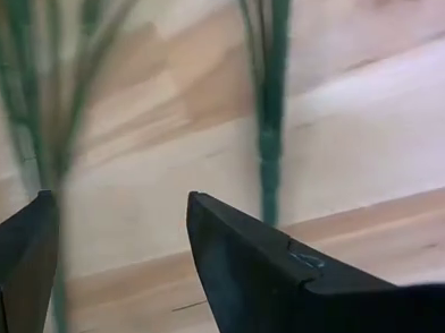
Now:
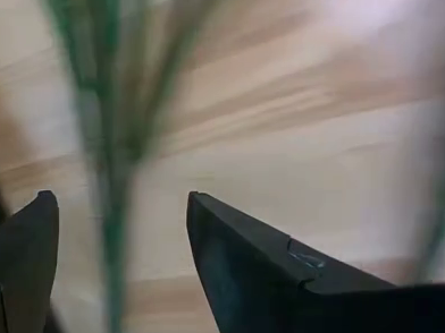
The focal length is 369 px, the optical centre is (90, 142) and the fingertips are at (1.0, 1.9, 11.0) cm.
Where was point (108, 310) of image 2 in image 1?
[53, 307]
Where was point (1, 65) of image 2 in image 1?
out of view
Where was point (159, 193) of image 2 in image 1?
[81, 202]
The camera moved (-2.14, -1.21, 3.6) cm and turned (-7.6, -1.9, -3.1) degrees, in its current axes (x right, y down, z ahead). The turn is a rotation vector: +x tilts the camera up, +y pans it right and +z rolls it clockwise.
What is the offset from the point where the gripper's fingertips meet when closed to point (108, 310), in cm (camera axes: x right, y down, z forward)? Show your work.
In image 1: (53, 307)
Lens distortion: small
With the camera's turn undone = (53, 307) rotated by (7.6, 1.9, 3.1) degrees = (60, 249)
Shift in y = 249 − 310 = -61 px
Pixels from centre = 249 − 142 = 107 px
Depth = (focal length × move down − pixels from centre × move ahead) ÷ shift = (369 × (-1.21) − 107 × 3.6) ÷ (-61) = (-446.49 − 385.2) ÷ (-61) = -831.69 ÷ (-61) = 13.6 cm
Right of the camera = (x − centre x) × depth ÷ focal length = (108 − 90) × 13.6 ÷ 369 = 0.7 cm
Down from the camera = (y − centre y) × depth ÷ focal length = (310 − 142) × 13.6 ÷ 369 = 6.2 cm
From the fingertips = (right, down, depth) − fingertips = (0.7, 6.2, 13.6) − (1.0, 1.9, 11.0) = (-0.3, 4.3, 2.6) cm
Would the fingertips close on that exact spot? no
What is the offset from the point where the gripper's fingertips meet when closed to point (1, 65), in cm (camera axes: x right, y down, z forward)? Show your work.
In image 1: out of view, so can't triangulate
Depth by eye ≈ 12.3 cm
Right of the camera = (x − centre x) × depth ÷ focal length = (1 − 90) × 12.3 ÷ 369 = -3.0 cm
Down from the camera = (y − centre y) × depth ÷ focal length = (65 − 142) × 12.3 ÷ 369 = -2.6 cm
From the fingertips = (right, down, depth) − fingertips = (-3.0, -2.6, 12.3) − (1.0, 1.9, 11.0) = (-4.0, -4.5, 1.3) cm
Would the fingertips close on that exact spot? no
